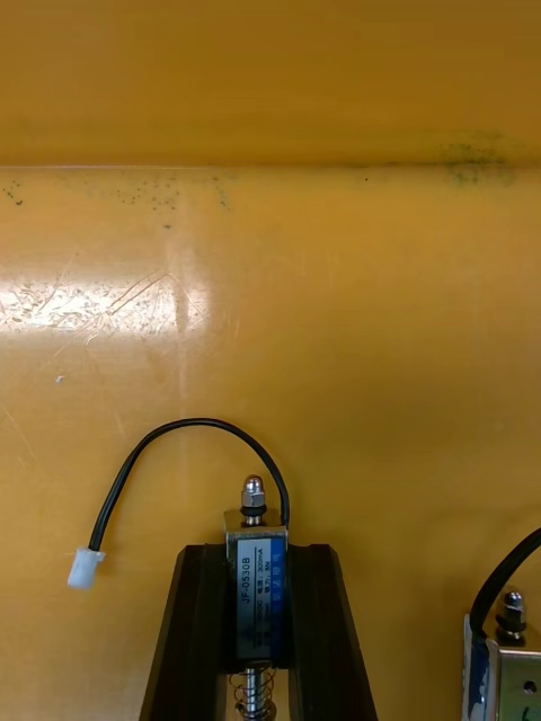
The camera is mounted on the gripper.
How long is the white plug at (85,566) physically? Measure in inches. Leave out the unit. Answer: 0.4
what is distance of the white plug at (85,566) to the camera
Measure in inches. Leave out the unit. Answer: 4.2
